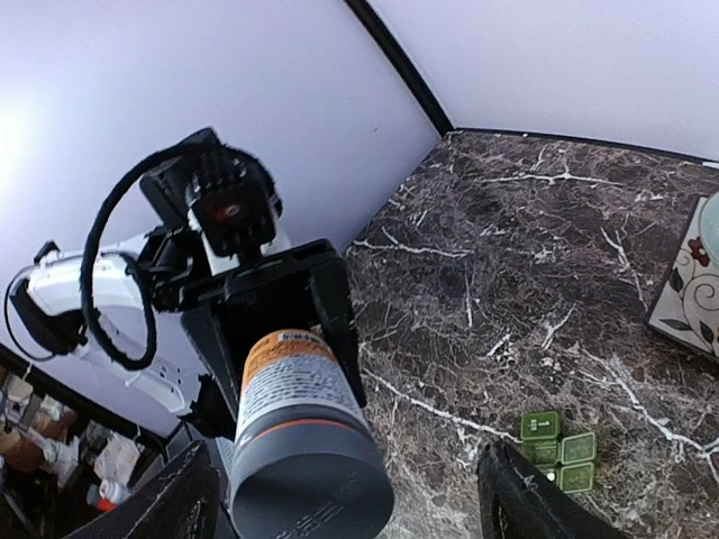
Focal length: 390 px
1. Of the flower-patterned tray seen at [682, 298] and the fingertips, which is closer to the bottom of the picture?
The fingertips.
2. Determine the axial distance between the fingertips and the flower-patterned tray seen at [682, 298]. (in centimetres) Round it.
21 cm.
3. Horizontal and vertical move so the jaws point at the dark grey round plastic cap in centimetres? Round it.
Left by 1 cm and down by 1 cm.
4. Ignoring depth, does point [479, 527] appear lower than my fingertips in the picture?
Yes.
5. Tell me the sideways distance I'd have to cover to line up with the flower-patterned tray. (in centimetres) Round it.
Right by 37 cm.
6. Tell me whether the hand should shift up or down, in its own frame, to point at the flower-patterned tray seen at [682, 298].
Down.
